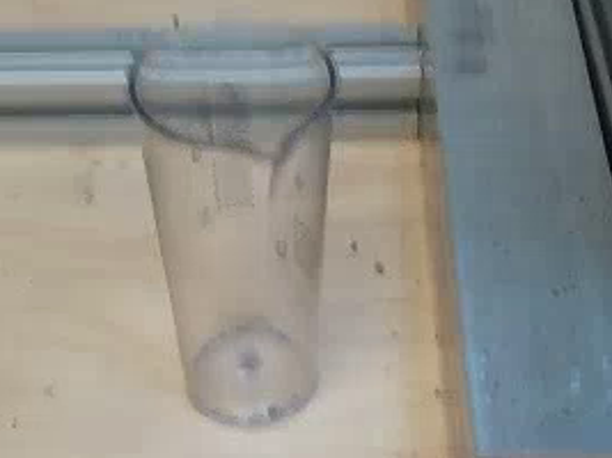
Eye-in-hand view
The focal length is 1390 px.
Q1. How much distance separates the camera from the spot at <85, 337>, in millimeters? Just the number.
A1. 431

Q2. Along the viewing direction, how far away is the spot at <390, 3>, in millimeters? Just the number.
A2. 560

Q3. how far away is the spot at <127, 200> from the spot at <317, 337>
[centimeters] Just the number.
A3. 10.5

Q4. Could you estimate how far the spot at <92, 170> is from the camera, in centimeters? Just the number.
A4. 48.9

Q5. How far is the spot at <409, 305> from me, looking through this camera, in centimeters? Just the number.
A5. 44.0

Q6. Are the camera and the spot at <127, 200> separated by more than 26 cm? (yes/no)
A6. Yes.

